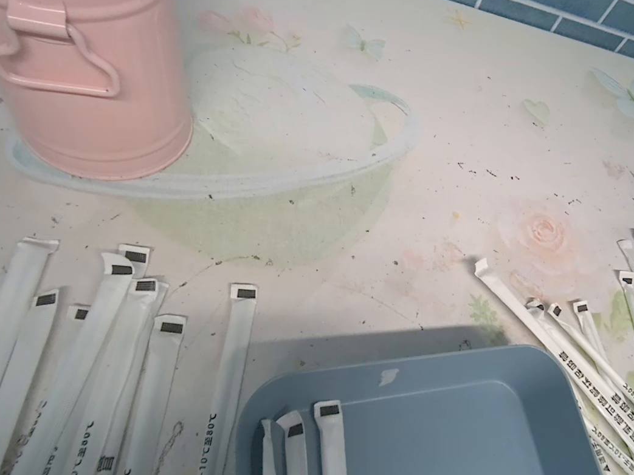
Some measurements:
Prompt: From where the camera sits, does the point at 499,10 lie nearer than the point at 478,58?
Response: nope

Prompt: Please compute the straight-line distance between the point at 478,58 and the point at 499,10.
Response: 5.6 inches

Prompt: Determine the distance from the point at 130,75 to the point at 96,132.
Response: 1.5 inches

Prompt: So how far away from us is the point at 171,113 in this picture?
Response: 10.6 inches

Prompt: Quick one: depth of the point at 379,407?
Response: 9.2 inches

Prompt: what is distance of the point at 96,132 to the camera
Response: 9.9 inches

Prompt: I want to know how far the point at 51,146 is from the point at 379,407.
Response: 8.9 inches

